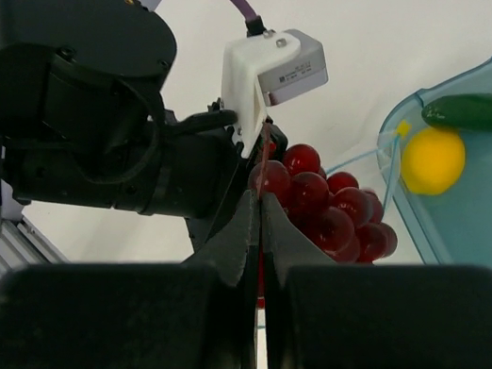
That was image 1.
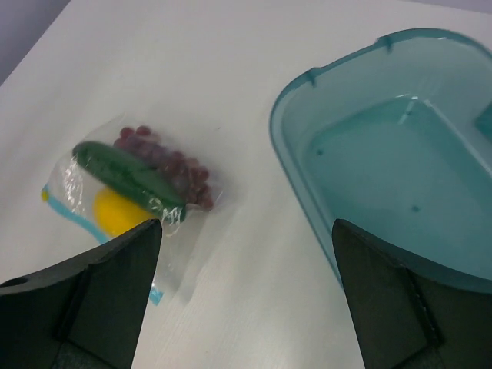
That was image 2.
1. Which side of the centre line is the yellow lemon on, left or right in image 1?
right
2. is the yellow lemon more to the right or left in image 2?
left
